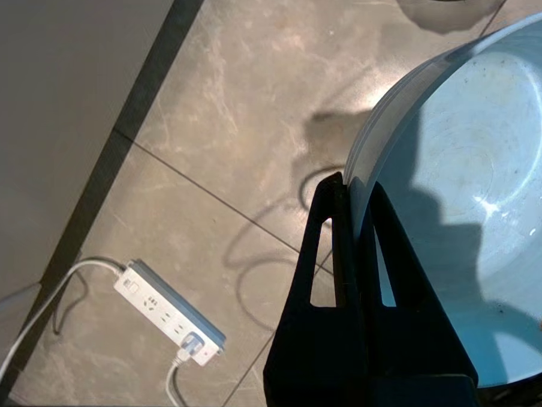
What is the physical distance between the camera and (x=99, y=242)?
75.9 cm

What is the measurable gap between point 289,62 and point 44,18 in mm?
325

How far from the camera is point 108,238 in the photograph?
2.466 feet

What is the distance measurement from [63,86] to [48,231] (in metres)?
0.239

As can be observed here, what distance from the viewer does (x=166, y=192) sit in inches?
27.47

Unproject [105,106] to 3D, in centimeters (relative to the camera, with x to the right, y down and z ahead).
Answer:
(-21.1, -12.5, 53.0)

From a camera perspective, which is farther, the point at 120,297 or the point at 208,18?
the point at 120,297

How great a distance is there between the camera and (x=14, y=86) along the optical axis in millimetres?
394

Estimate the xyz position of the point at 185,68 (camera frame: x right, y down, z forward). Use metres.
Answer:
(-0.134, -0.216, 0.642)

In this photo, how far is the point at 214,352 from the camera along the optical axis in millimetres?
724

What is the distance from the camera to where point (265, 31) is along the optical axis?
59.7cm

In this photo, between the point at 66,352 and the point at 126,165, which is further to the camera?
the point at 66,352

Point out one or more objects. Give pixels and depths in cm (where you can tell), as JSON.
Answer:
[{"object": "pale blue dish", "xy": [530, 183]}, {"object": "white power strip", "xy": [171, 312], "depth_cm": 72.0}]

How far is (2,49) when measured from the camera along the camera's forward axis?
361mm

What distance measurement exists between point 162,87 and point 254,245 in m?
0.302

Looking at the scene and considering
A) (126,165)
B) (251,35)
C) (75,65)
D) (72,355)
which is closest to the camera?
(75,65)

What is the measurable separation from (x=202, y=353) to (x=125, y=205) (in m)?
0.303

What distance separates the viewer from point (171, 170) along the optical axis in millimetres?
686
